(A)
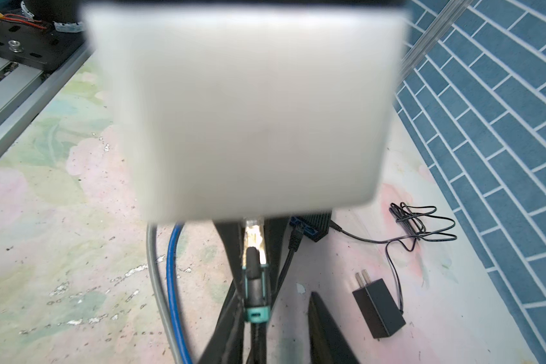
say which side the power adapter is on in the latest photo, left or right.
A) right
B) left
A
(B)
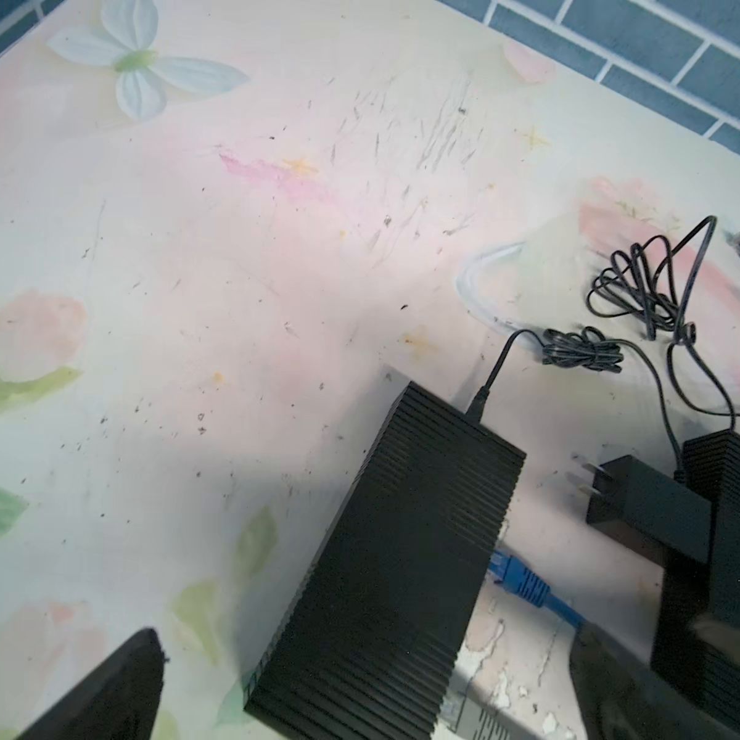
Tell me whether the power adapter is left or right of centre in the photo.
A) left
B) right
B
